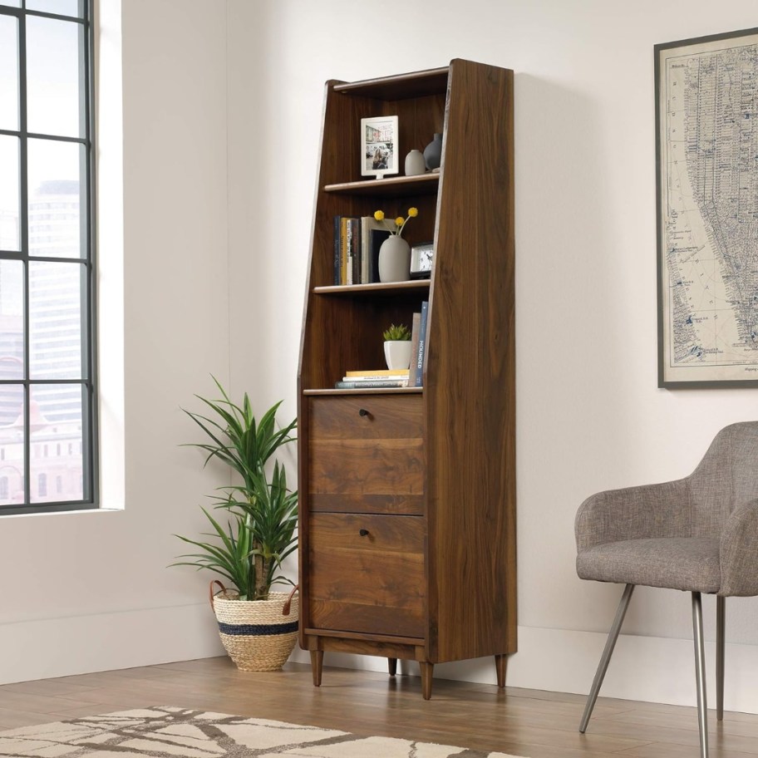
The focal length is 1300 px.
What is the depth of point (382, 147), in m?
4.414
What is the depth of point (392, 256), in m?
4.301
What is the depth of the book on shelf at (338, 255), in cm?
439.8
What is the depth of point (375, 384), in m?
4.215
